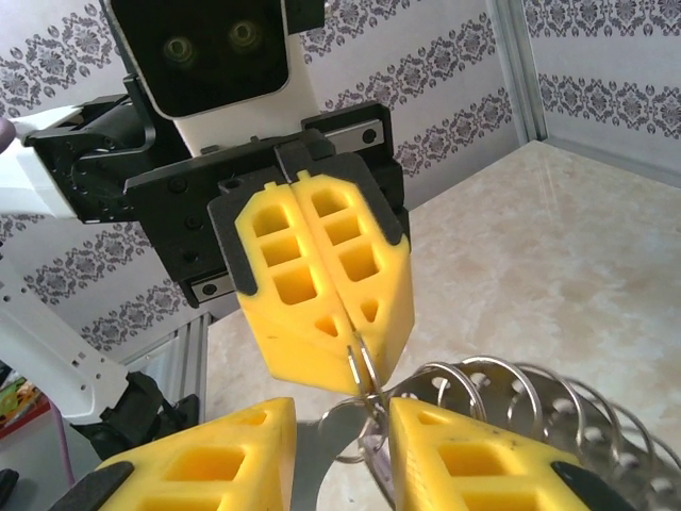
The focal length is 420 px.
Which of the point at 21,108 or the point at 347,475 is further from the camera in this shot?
the point at 21,108

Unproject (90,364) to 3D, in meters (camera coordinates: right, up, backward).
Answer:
(-0.266, -0.112, -0.442)

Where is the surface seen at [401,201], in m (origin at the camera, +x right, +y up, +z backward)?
(0.026, 0.025, -0.183)

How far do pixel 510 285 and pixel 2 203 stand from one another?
51.3cm

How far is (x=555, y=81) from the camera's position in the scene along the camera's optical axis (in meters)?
0.705

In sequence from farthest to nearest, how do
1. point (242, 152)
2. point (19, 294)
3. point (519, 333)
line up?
point (519, 333) → point (19, 294) → point (242, 152)

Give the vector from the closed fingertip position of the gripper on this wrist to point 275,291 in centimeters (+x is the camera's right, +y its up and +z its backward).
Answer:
(-1.8, 2.7, -1.8)

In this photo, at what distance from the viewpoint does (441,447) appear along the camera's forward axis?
6.9 cm

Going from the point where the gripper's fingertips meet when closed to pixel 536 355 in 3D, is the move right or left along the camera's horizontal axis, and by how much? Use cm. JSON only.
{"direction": "right", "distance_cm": 20.8}

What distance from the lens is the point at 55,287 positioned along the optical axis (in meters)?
0.733

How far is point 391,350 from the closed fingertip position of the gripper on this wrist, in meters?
0.024

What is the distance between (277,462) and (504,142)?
86.8 centimetres

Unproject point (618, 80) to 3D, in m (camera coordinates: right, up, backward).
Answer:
(0.394, 0.254, -0.586)

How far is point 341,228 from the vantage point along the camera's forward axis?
124 millimetres

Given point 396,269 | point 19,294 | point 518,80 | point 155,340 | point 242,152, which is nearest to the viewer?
point 396,269

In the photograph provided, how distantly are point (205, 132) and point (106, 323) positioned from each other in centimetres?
76.7

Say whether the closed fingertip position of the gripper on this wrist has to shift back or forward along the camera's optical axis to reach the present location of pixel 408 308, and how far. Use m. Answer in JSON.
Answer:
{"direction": "forward", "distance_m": 0.028}

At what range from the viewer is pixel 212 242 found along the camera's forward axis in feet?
0.516

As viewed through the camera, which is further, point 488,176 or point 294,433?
point 488,176

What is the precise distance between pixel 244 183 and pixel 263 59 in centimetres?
3.9

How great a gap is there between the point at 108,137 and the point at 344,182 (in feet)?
0.505

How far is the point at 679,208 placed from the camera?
0.505 m

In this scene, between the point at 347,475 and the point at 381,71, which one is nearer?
the point at 347,475

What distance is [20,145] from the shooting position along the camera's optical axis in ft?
0.770

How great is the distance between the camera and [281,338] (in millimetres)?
109

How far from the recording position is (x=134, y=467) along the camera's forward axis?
0.063 meters

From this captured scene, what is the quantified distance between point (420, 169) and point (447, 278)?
0.953 ft
